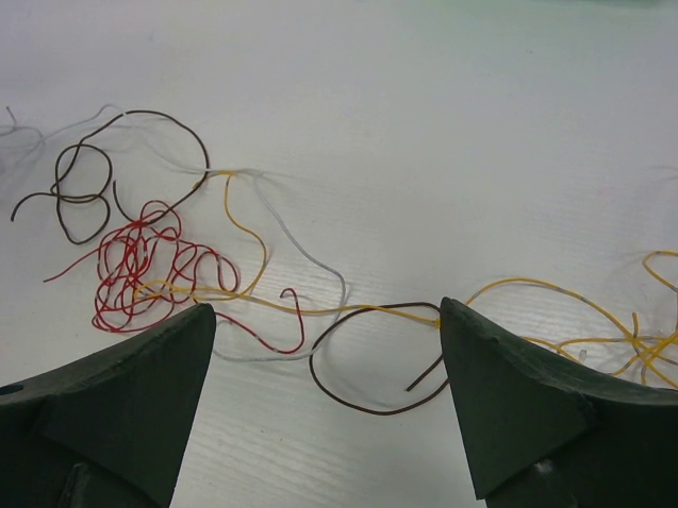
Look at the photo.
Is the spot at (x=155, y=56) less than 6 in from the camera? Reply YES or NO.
NO.
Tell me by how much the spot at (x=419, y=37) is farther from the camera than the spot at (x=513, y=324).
~2.2 in.
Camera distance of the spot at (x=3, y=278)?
~12.1 in.
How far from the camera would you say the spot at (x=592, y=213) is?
~9.2 in.
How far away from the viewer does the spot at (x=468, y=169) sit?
~10.0 in.
